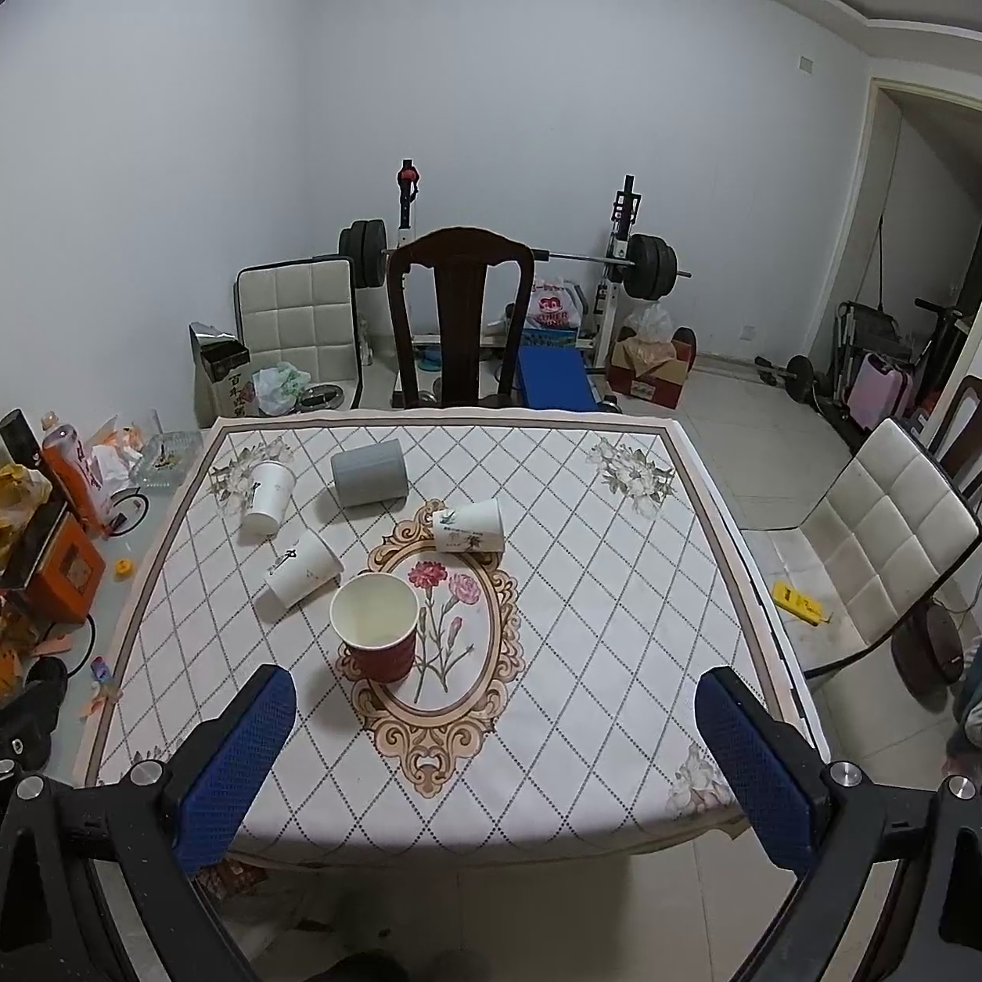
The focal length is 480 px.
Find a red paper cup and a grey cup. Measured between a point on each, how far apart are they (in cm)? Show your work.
Red paper cup: at (377, 627), depth ≈ 44.2 cm
Grey cup: at (369, 472), depth ≈ 63.6 cm
Gap in the image plane ≈ 18.1 cm
Depth gap = 63.6 - 44.2 = 19.4 cm
Straight-line distance = sqrt(gap in the image plane^2 + depth gap^2) = sqrt(18.1^2 + 19.4^2) = 26.5 cm
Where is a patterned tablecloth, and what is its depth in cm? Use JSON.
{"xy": [616, 627], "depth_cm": 57.3}
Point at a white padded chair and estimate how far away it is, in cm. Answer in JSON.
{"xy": [882, 541], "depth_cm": 85.8}
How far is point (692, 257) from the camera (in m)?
2.164
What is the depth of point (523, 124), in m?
1.620
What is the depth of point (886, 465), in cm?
84.8
